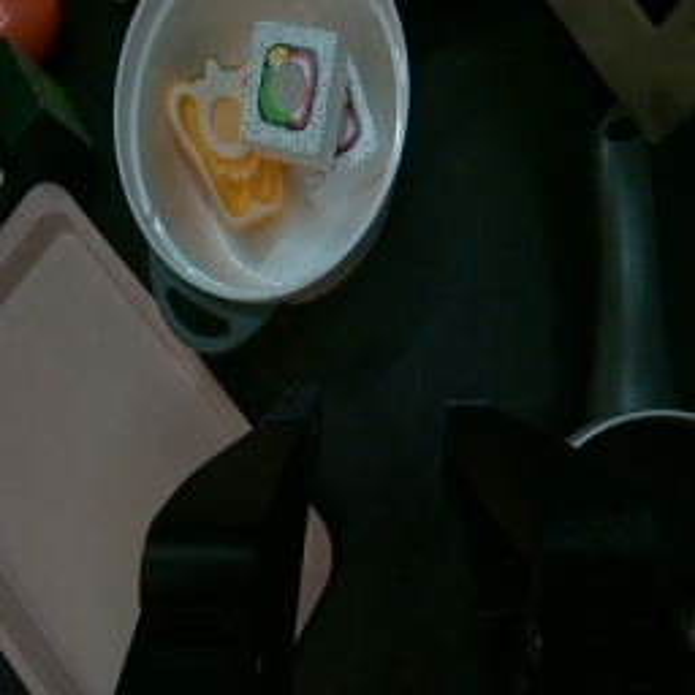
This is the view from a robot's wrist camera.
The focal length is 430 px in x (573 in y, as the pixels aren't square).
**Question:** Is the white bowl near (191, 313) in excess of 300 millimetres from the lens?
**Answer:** No

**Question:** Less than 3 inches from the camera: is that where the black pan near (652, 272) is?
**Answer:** No

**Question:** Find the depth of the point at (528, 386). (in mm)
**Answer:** 212 millimetres

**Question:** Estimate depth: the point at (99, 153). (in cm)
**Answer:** 25.7 centimetres

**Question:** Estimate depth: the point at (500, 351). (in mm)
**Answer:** 215 millimetres

